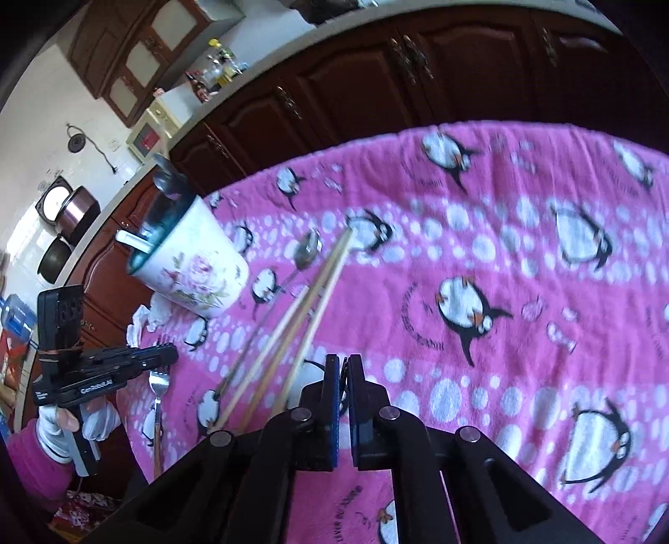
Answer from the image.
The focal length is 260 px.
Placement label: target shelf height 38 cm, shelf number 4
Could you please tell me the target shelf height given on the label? 38 cm
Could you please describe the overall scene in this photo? The photo shows a kitchen seen at a tilt, with dark wooden cabinets and a counter running along the back. In front is a table covered by a pink cloth, with some utensils and a container on it. Black gripper jaws reach in from the bottom, and a gloved hand holds another black device at the left.
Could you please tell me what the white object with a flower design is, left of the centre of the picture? It is a white container with a floral pattern, holding some utensils.
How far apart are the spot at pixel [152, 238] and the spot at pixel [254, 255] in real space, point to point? about 5.6 inches
